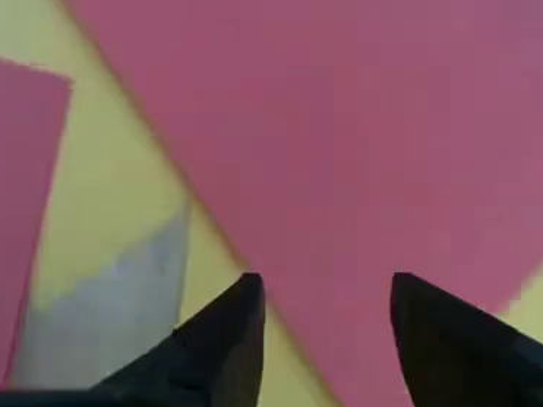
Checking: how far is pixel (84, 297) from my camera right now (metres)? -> Roughly 0.140 m from the viewpoint.
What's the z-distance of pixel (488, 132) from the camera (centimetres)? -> Close to 22.4 cm.
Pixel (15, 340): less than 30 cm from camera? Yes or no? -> Yes.
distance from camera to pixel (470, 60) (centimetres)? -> About 23.2 cm from the camera.
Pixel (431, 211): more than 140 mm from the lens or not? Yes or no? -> Yes.
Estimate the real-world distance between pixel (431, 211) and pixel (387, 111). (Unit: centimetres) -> I'd say 4.6 cm.
